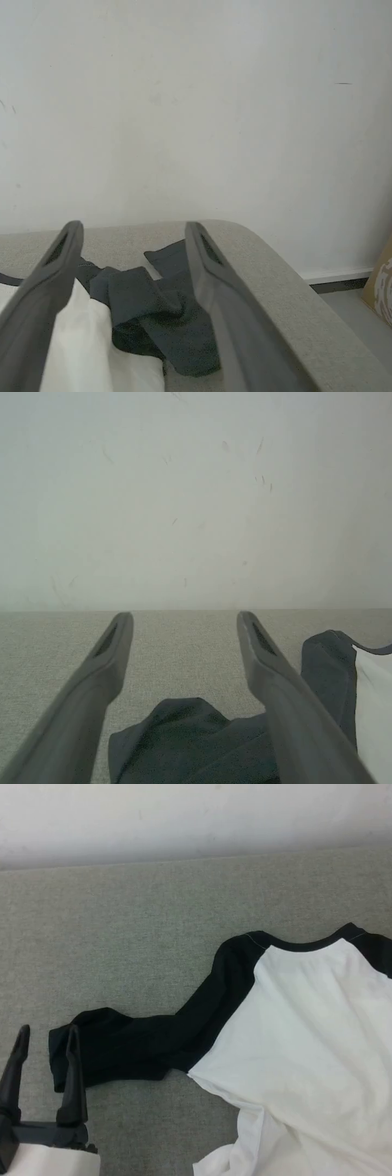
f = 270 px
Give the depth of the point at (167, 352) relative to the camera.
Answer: 0.224 meters
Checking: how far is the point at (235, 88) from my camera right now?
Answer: 0.530 meters
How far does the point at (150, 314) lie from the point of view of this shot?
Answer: 0.228 meters
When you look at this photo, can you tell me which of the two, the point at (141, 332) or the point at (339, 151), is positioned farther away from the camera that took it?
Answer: The point at (339, 151)
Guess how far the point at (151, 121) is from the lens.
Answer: 0.509 meters
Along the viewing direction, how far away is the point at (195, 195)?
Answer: 0.610 meters
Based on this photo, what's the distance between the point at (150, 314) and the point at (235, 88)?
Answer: 0.443 meters
